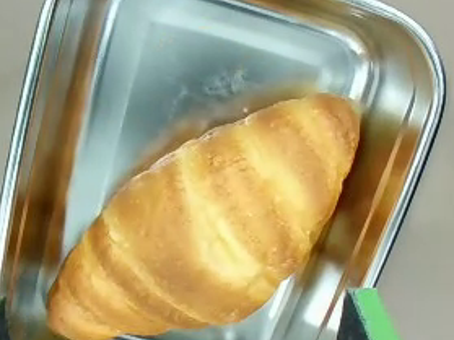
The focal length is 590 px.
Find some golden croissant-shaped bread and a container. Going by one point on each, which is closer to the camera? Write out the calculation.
Golden croissant-shaped bread: at (196, 241), depth ≈ 19.8 cm
Container: at (166, 36), depth ≈ 22.5 cm
Comparison: 19.8 < 22.5
Closer: golden croissant-shaped bread
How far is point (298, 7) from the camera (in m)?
0.203
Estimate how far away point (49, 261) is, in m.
0.243
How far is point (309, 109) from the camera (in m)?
0.208
